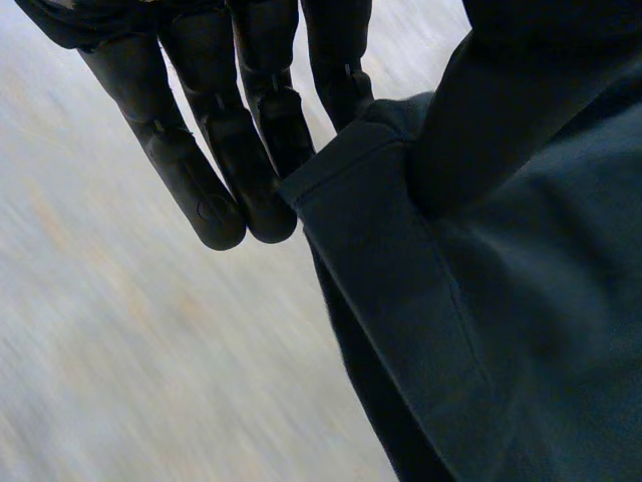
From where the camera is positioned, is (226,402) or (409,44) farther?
(409,44)

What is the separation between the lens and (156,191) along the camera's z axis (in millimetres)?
527

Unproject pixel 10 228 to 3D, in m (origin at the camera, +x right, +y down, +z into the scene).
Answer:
(-0.388, -0.020, 0.486)

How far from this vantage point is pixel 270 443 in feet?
1.58

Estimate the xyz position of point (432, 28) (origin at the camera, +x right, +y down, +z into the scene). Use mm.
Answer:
(188, -366, 663)

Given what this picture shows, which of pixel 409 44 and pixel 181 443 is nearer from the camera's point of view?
pixel 181 443

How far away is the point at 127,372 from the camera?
0.47 metres

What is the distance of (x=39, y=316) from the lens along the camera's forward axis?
47.0cm

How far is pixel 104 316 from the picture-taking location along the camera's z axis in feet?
1.58

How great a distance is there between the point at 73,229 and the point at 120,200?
6.7 cm

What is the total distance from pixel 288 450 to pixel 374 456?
0.11 metres

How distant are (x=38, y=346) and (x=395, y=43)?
0.67 m

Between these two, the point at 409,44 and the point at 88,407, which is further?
the point at 409,44

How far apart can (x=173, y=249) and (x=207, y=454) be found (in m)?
0.26

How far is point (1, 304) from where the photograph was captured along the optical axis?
46.6cm

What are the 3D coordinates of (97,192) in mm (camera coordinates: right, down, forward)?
(-295, -68, 514)

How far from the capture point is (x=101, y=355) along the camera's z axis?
0.47m

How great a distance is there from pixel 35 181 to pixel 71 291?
0.15 m

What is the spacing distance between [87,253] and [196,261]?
0.438ft

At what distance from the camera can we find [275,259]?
1.752 ft

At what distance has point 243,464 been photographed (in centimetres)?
47.0
